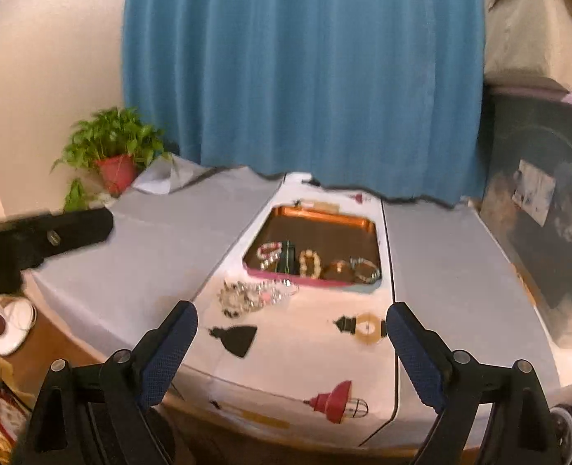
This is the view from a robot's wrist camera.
the point at (137, 167) depth value (centimetres) = 73.5
the point at (339, 59) → the point at (459, 79) length (centimetres) = 35.2
the point at (339, 59) distance from lens (centimetres) = 55.9
camera-nearest of the point at (388, 422) and the point at (459, 79) = point at (388, 422)
camera range to the point at (420, 319) (centimetres) = 35.3
